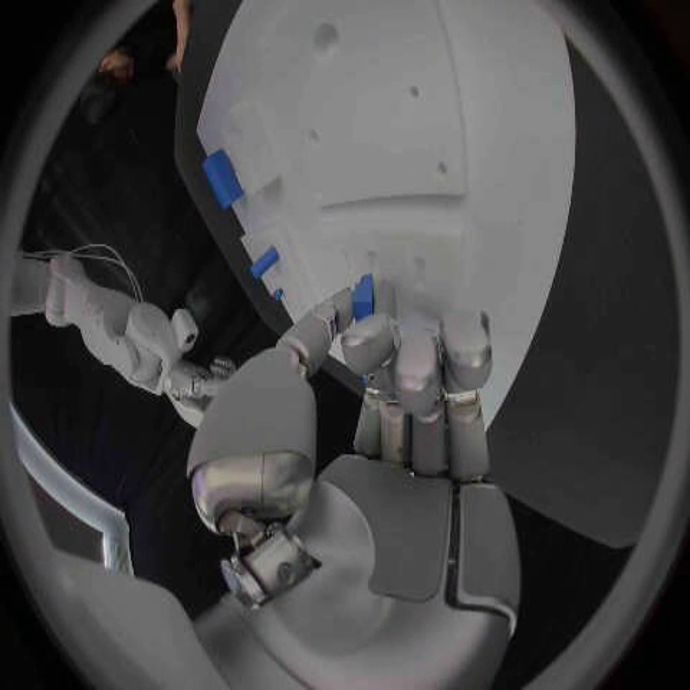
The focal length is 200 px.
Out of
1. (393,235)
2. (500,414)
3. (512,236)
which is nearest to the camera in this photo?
(512,236)

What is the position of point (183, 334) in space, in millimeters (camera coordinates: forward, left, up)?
(248, 269, 13)

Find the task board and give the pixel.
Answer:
(431, 128)

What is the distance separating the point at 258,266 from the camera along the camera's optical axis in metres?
0.204

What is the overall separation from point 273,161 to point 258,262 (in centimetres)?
9.5

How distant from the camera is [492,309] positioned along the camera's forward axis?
10.2 cm

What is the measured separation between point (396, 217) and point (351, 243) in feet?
0.130

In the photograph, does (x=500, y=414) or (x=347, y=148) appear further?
(x=500, y=414)

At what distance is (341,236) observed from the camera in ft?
0.463

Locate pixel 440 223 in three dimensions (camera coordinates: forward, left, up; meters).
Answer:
(0.093, -0.050, 0.054)

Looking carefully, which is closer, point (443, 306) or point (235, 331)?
point (443, 306)

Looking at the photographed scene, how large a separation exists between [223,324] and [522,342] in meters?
1.393

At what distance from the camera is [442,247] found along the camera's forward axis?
96mm

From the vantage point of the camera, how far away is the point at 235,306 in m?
1.157

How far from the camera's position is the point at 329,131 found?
3.55 inches

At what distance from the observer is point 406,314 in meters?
0.149

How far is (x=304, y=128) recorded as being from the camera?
98 millimetres

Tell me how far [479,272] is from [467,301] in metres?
0.020
